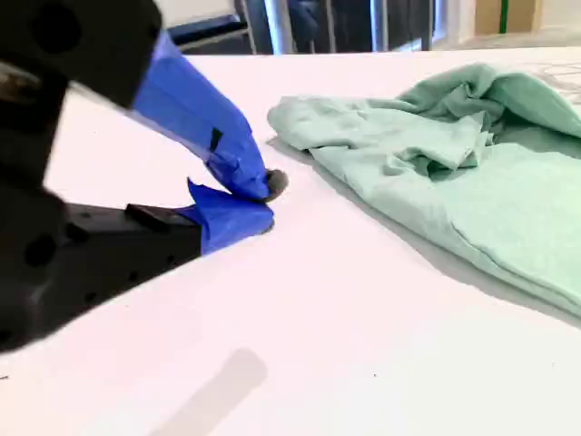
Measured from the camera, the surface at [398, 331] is 0.142 m away.
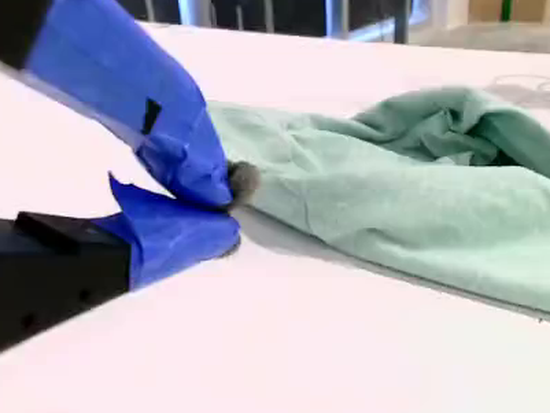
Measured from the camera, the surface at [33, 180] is 0.306 m away.
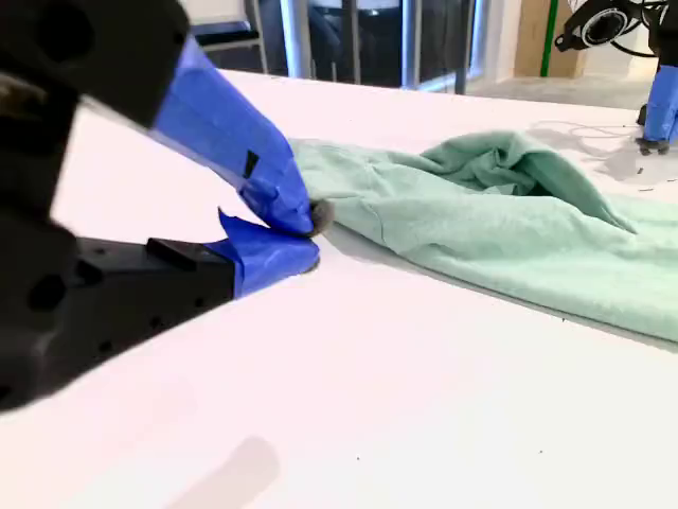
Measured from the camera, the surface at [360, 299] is 0.198 m away.
